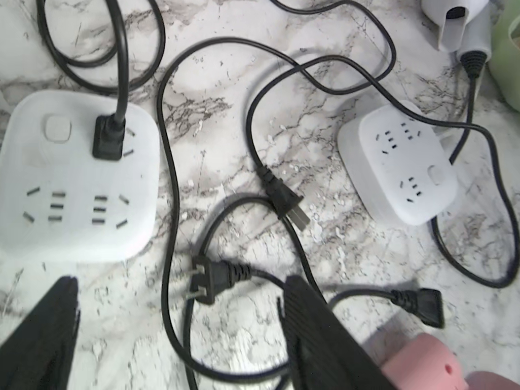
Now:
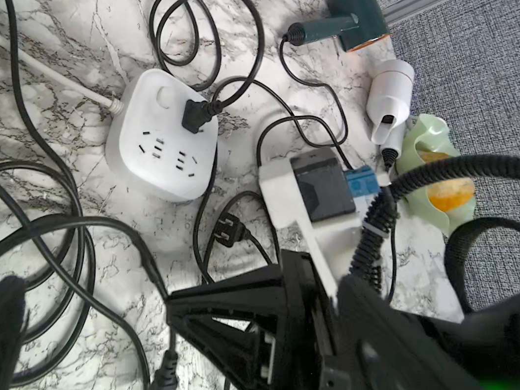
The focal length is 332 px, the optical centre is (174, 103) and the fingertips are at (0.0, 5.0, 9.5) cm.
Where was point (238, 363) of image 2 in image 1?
out of view
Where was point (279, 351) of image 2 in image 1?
out of view
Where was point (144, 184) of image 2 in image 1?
[56, 257]
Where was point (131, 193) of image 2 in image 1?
[50, 269]
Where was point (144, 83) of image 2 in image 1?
[20, 119]
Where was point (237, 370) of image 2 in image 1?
out of view
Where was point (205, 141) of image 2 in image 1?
[139, 164]
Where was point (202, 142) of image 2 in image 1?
[133, 168]
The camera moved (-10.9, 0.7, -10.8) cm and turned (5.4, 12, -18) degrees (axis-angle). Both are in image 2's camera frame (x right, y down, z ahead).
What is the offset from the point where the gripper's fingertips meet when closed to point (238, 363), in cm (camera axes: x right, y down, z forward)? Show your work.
Match in image 1: out of view, so can't triangulate
Depth ≈ 19.2 cm
Right of the camera ≈ 3.7 cm
Down from the camera ≈ 14.1 cm
From the fingertips = (right, down, depth) - fingertips = (3.7, 14.1, 19.2) - (0.0, 5.0, 9.5) = (3.7, 9.1, 9.7) cm
Between the fingers? no
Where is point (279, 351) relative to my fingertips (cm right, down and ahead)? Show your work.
Match in image 1: out of view, so can't triangulate
Depth ≈ 16.8 cm
Right of the camera ≈ 5.3 cm
Down from the camera ≈ 11.8 cm
From the fingertips = (right, down, depth) - fingertips = (5.3, 11.8, 16.8) - (0.0, 5.0, 9.5) = (5.3, 6.8, 7.3) cm
Between the fingers? no
